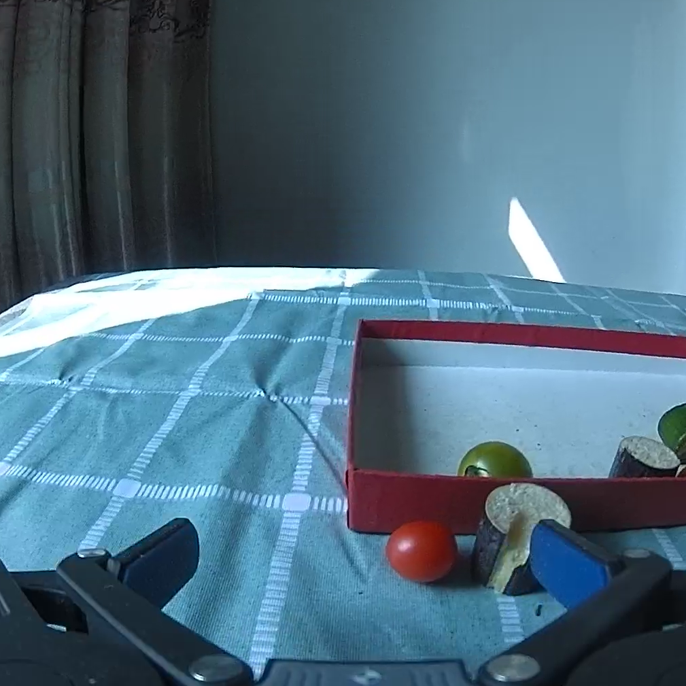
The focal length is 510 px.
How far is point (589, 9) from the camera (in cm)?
78.1
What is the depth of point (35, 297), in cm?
53.7
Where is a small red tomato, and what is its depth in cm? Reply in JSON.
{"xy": [423, 551], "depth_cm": 18.0}
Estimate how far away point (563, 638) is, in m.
0.065
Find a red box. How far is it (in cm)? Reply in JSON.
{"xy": [431, 388], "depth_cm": 33.3}
